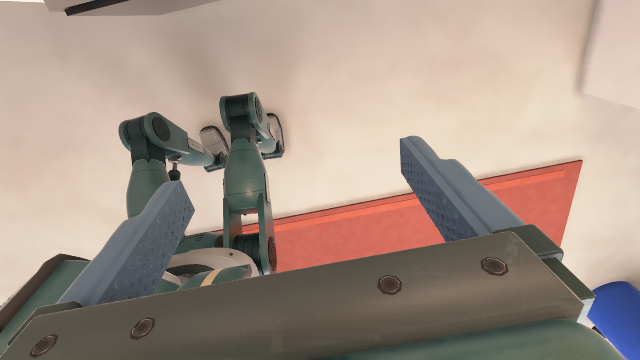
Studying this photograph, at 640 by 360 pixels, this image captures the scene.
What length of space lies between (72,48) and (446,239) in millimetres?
1487

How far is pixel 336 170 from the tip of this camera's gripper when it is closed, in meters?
1.256

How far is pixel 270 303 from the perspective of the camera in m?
0.059

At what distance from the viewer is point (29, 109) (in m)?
1.207

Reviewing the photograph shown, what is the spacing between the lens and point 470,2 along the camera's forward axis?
3.554 feet

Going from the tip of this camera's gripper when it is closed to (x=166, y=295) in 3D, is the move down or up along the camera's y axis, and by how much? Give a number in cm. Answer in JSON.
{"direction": "down", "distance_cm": 2.8}

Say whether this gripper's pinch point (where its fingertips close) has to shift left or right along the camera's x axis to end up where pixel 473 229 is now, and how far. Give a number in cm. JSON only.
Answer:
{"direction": "right", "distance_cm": 5.8}

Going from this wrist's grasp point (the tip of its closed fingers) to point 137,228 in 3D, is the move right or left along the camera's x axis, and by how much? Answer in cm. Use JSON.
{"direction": "left", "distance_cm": 5.7}

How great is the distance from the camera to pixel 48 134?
4.139 feet

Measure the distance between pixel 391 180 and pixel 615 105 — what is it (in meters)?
1.021

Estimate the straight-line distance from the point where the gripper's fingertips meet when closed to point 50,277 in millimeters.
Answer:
397

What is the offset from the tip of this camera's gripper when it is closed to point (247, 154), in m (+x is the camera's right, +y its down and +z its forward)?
(-0.173, -0.063, 0.606)

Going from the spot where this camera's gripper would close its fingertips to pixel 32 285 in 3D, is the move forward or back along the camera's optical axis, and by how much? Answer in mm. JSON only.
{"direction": "forward", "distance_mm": 190}

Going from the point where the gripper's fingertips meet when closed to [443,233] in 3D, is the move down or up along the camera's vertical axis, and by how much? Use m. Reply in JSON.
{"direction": "down", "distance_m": 0.022}

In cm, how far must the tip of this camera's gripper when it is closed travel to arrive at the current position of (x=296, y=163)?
123.1

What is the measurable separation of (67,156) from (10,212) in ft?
1.610

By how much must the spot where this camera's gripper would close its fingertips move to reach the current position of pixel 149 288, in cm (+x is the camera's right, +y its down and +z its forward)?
(-4.9, 4.2, -4.3)

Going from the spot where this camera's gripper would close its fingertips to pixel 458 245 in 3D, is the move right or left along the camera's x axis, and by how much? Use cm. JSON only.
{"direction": "right", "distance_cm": 4.4}

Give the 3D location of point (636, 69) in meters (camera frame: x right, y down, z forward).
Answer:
(1.086, -0.379, 1.009)

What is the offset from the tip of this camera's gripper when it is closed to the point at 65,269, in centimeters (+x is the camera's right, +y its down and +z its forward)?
(-30.7, 11.5, 21.9)
